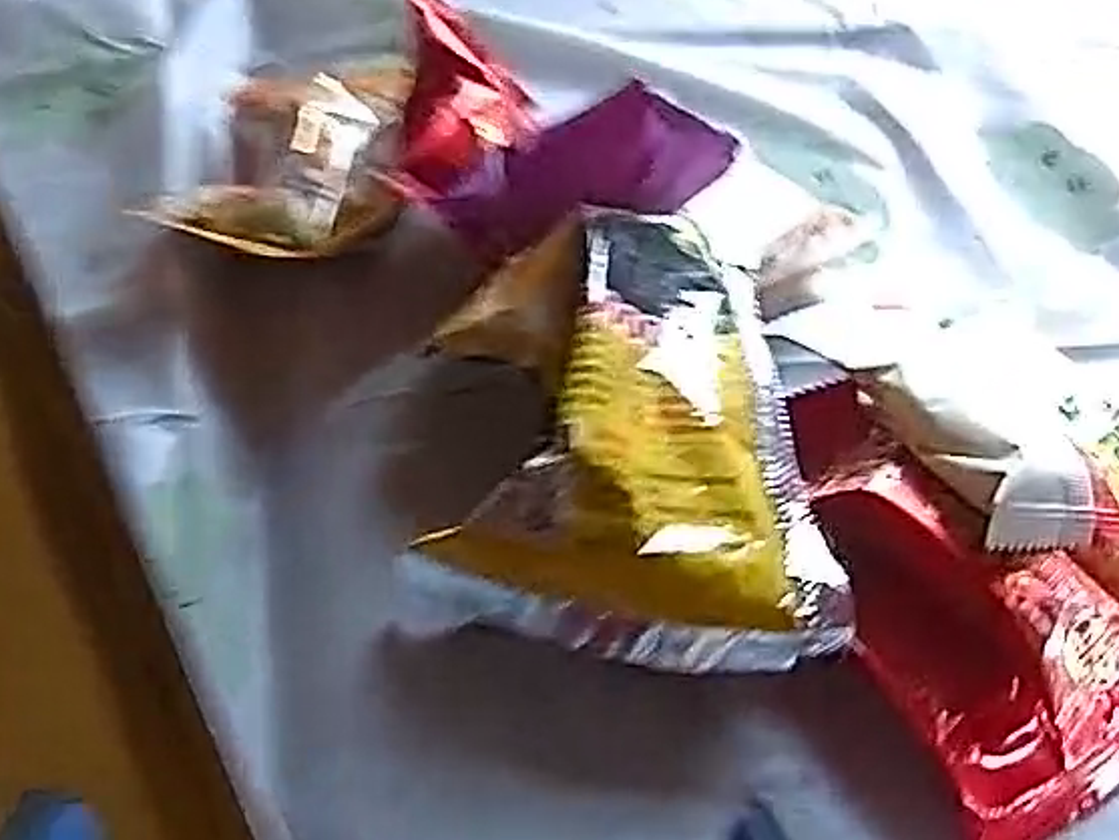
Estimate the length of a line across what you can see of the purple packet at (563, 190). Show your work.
Actual size ≈ 6.3 cm
Edge pixels: (461, 241), (704, 121)
Size in pixels = √((704 − 461)² + (241 − 121)²) = 271 px
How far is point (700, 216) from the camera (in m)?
0.300
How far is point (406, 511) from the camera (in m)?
0.268
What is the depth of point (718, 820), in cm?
21.9
